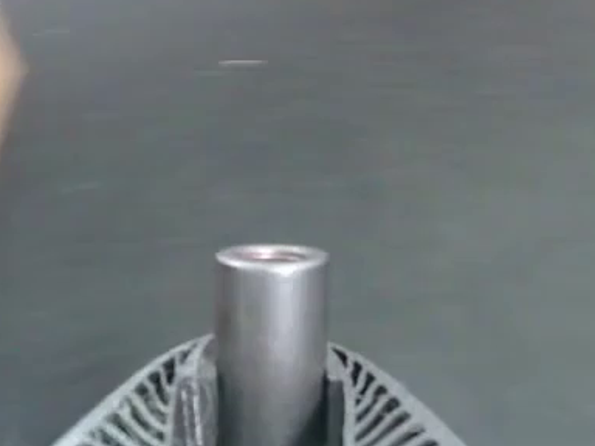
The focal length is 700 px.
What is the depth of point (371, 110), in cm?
29.8
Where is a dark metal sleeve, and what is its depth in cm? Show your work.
Pixel: (270, 353)
Edges: (216, 360), (326, 360)
Size in pixels = 326 - 216 = 110 px
Actual size: about 2.0 cm
Depth = focal length * actual size / size in pixels = 700 * 2.0 / 110 = 12.7 cm
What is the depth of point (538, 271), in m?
0.240
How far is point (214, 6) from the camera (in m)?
0.356
